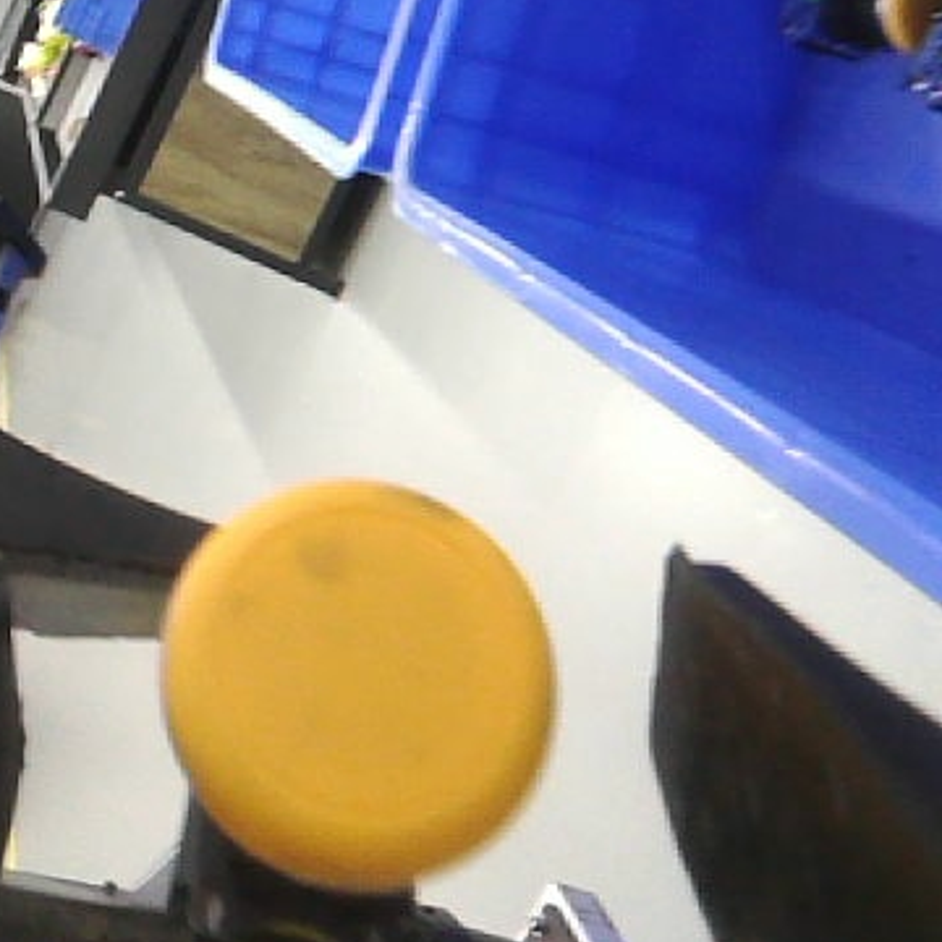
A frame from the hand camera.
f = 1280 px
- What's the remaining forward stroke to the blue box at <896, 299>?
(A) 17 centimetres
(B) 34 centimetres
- B
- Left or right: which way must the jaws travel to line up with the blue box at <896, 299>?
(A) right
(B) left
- A
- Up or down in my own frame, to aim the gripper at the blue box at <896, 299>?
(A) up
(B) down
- B
